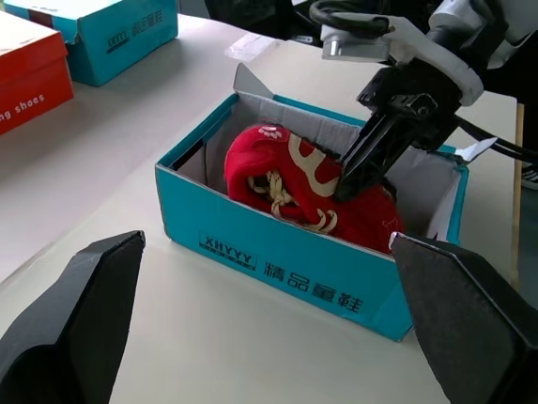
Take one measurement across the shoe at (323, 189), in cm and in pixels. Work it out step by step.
True size ~ 14.6 cm
Endpoints: (228, 151), (400, 221)
Size in pixels = sqrt((400 - 228)**2 + (221 - 151)**2) = 186 px
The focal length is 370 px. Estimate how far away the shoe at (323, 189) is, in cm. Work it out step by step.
Distance = focal length * true size / size in pixels = 370 * 14.6 / 186 = 29.0 cm
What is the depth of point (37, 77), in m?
0.441
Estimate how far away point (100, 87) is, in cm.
52.0
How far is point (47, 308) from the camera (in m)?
0.065
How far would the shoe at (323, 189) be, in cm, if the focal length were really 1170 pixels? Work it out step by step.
Distance = focal length * true size / size in pixels = 1170 * 14.6 / 186 = 91.8 cm
